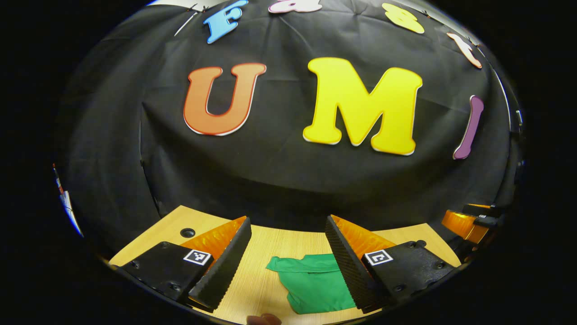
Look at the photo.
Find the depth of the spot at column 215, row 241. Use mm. about 81 mm
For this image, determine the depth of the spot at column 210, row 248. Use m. about 0.071 m
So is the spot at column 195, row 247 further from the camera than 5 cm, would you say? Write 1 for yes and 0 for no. 1
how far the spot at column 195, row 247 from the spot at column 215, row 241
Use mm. about 17 mm
